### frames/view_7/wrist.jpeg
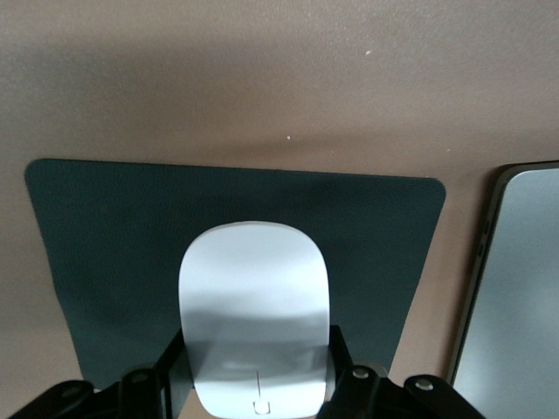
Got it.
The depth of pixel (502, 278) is 19.5 cm.
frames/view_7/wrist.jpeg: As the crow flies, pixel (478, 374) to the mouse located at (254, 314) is 19.0 cm.
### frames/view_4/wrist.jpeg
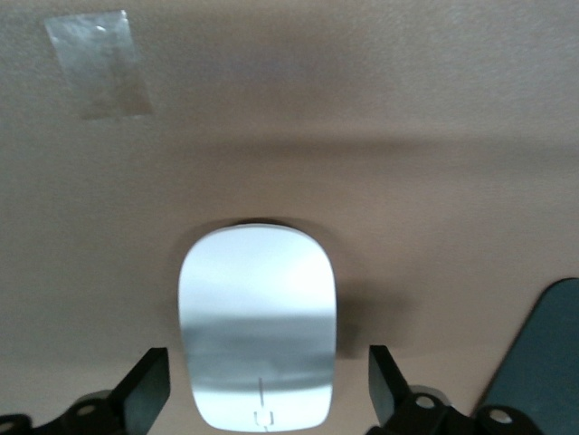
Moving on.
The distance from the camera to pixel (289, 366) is 14.4 cm.
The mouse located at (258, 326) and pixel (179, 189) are 6.0 cm apart.
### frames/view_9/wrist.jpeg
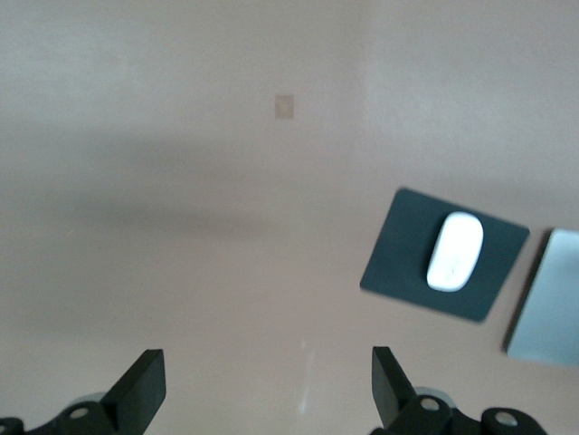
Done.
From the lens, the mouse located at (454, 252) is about 48.1 cm away.
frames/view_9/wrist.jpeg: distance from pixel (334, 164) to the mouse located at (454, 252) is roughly 20.5 cm
